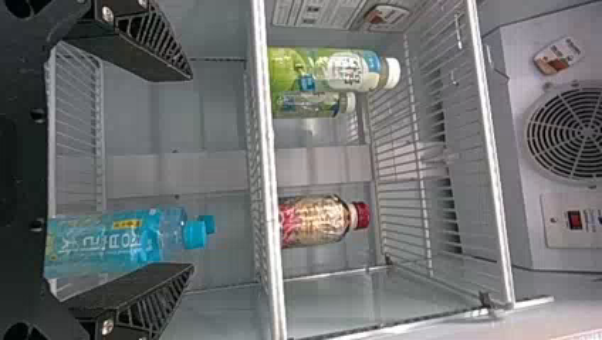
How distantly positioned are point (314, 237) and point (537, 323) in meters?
0.276

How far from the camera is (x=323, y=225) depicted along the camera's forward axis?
1.247 feet

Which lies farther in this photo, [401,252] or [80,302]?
[401,252]

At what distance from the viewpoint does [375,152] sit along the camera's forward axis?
706 mm

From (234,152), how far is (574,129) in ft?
2.040

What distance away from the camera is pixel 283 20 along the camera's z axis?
517mm

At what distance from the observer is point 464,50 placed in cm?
41.6

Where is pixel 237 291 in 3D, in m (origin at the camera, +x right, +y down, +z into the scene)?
(-0.128, 0.231, 0.578)

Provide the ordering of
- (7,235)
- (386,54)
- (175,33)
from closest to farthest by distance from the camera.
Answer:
(7,235)
(175,33)
(386,54)

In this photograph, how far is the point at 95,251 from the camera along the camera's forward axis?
12.10 inches

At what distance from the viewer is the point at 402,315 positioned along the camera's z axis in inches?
16.05

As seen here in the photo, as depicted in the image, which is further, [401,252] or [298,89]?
[401,252]

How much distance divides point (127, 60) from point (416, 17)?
0.511m

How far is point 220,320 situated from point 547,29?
2.444 feet

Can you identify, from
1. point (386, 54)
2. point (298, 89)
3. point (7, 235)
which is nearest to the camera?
point (7, 235)

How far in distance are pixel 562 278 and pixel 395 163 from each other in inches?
13.63

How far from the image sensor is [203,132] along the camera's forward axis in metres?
0.658

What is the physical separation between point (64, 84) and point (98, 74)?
2.59 inches

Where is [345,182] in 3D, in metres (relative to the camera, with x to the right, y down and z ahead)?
(0.089, 0.030, 0.694)

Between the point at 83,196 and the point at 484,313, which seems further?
the point at 83,196

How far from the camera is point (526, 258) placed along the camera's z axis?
56.6 cm

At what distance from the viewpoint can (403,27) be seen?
555 millimetres

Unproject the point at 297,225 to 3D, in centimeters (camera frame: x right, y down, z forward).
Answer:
(-1.0, 6.9, 37.2)
